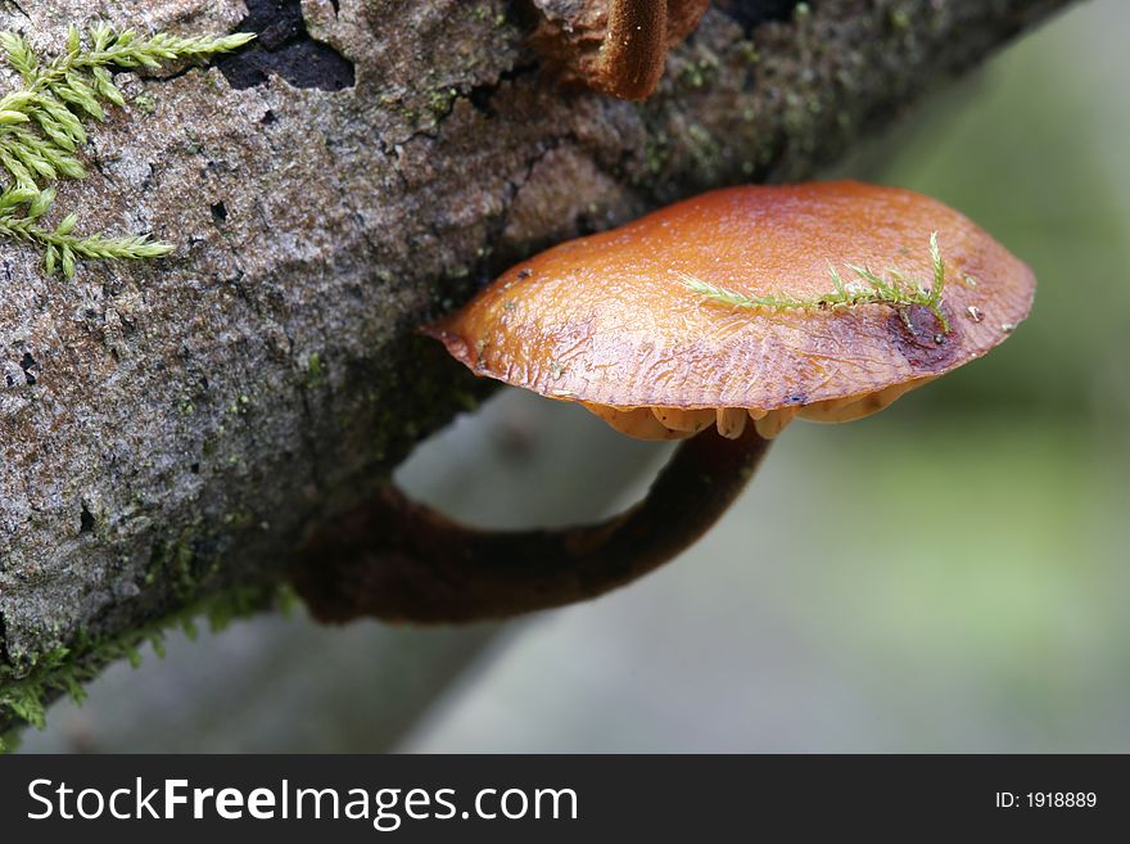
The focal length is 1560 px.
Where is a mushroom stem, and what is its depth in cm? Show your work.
Location: (511, 564)
Edges: (299, 591), (750, 475)
Size in the image = sqrt((750 - 299)^2 + (591 - 475)^2) = 466 px
Real size: about 2.6 cm
Depth = focal length * real size / size in the image = 1560 * 2.6 / 466 = 8.7 cm
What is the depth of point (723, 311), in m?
0.069
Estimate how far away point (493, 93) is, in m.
0.076
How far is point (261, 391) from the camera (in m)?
0.073
